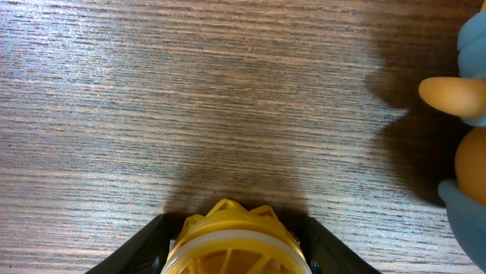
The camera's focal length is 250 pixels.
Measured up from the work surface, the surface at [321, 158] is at 0.000m.
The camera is 0.085m above the work surface.
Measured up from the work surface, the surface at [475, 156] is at 0.017m.
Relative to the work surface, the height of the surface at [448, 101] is 0.020m.
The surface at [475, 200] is 0.023m above the work surface.
